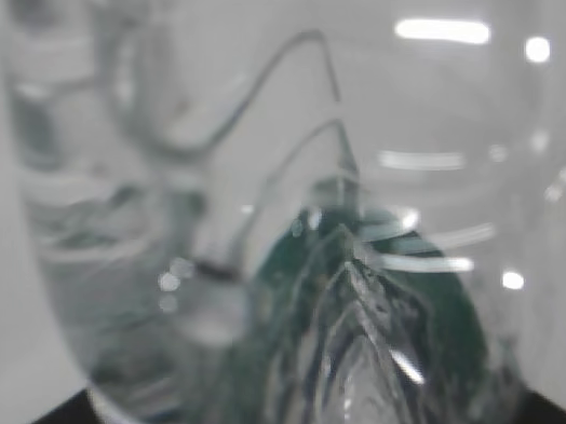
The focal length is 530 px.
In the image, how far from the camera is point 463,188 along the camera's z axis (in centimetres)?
27.0

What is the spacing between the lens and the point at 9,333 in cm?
23.7

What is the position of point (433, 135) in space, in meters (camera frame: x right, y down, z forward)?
(0.079, -0.040, 0.275)

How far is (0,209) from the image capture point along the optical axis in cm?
22.9

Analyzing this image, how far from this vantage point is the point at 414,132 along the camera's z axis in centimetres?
27.4

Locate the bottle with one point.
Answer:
(279, 245)

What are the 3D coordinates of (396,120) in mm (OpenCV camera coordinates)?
(60, -48, 275)

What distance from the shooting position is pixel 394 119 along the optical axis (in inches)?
10.82

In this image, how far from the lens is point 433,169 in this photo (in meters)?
0.27

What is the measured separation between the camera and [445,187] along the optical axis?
27.0 centimetres

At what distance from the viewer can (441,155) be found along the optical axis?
0.27m
